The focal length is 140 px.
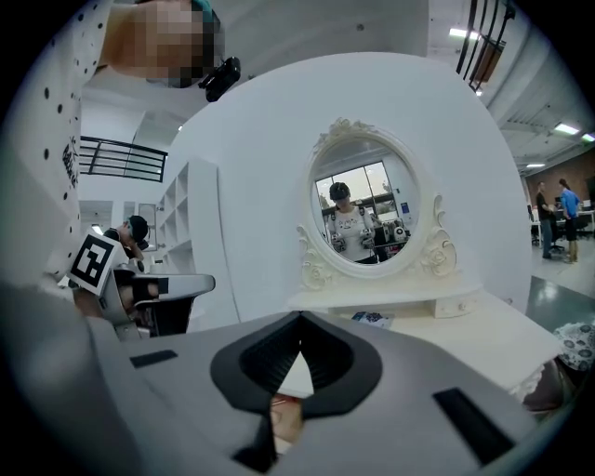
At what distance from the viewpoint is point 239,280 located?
0.95m

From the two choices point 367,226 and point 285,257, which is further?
point 285,257

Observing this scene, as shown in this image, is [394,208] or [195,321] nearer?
[394,208]

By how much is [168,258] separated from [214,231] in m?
0.71

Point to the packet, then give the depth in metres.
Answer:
[374,318], 0.444 metres

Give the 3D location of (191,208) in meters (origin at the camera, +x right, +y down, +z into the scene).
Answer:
(-0.746, -0.224, 0.817)

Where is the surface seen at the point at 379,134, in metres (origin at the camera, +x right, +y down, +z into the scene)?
(0.334, -0.445, 0.454)

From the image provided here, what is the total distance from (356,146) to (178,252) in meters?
1.67

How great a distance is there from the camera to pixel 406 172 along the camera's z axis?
45.6 centimetres

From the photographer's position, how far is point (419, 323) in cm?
33.7

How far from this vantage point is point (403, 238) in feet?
1.59

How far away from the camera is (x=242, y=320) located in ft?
3.20

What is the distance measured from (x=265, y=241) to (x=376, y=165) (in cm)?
67.9

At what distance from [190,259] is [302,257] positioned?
132.4cm

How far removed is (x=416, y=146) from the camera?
407 millimetres

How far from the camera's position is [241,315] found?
97.3 centimetres

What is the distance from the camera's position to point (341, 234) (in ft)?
1.96

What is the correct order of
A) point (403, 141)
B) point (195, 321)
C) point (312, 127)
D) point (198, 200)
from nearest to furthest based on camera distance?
point (403, 141) < point (312, 127) < point (195, 321) < point (198, 200)
